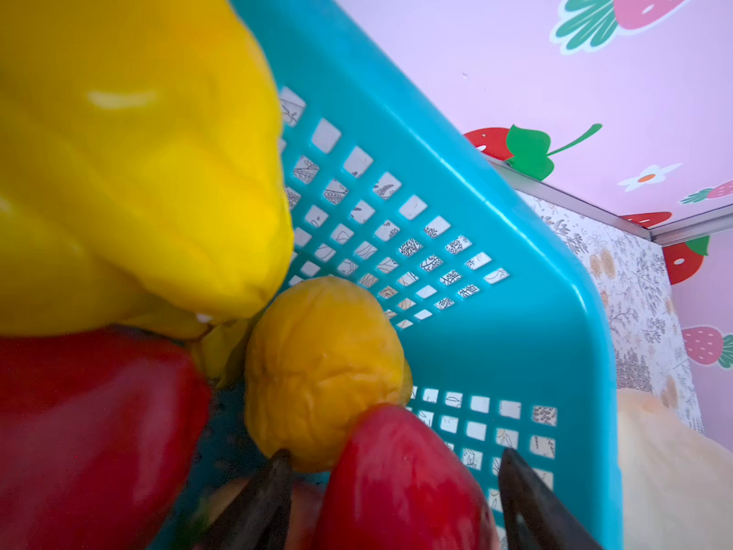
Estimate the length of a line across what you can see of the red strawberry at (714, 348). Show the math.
Actual size ≈ 5.7 cm
Edges: (712, 363), (718, 330)
Size in the image = √((718 − 712)² + (363 − 330)²) = 34 px
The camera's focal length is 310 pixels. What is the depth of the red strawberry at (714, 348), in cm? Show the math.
Distance from the camera = focal length × actual size / size in the image = 310 × 5.7 / 34 = 52.0 cm
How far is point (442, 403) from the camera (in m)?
0.145
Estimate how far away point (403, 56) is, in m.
0.201
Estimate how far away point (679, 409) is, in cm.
45.9
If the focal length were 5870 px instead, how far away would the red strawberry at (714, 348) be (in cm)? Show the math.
Distance from the camera = focal length × actual size / size in the image = 5870 × 5.7 / 34 = 984.1 cm
